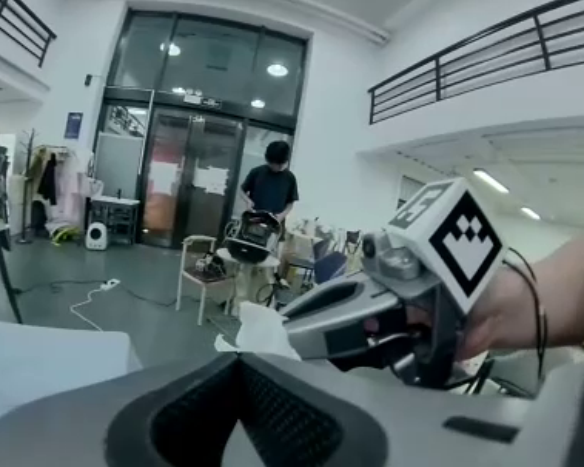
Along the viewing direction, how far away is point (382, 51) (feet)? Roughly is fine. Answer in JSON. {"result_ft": 13}
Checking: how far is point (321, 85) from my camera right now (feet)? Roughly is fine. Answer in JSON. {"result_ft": 13}
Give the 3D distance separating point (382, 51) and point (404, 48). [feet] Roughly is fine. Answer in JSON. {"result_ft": 2}
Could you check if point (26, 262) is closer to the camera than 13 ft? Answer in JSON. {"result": true}
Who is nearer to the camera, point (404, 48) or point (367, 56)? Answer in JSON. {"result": "point (404, 48)"}
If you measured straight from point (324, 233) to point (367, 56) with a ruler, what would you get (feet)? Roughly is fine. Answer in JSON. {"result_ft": 12}
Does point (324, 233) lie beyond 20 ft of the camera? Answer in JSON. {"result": false}
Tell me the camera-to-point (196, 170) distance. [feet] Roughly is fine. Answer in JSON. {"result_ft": 12}
